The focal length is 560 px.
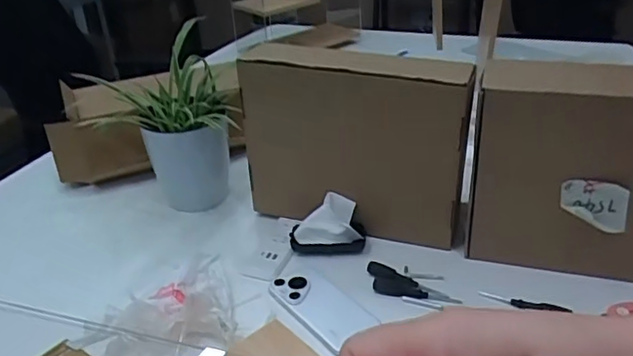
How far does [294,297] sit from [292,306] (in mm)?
15

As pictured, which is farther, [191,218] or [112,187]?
[112,187]

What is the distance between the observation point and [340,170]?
3.580ft

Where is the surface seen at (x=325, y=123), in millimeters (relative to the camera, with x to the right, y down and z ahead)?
(15, -92, 942)

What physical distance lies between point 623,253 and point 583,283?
64mm

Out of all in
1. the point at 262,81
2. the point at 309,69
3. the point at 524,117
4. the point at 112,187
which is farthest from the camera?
the point at 112,187

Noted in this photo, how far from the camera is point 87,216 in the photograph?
1028 millimetres

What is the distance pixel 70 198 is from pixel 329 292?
2.104 ft

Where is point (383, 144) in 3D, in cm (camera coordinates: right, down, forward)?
(11.5, -5.7, 96.2)

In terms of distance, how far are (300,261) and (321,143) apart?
0.284 m

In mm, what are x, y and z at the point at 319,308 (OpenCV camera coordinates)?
(4, 167, 715)

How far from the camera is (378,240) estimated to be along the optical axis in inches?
32.85

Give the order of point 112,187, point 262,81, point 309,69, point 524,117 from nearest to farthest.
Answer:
1. point 524,117
2. point 309,69
3. point 262,81
4. point 112,187

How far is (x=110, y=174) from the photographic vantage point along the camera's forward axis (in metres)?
1.063

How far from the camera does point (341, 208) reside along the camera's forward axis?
832mm

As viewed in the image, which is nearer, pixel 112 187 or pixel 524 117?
pixel 524 117

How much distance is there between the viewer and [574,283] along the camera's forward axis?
751 mm

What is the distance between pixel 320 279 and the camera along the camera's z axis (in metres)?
0.760

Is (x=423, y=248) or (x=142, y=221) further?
(x=142, y=221)

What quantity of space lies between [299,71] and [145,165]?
403 millimetres

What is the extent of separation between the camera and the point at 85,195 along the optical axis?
108.7cm

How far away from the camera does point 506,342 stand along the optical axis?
0.577ft

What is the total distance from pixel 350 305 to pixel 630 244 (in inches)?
14.61
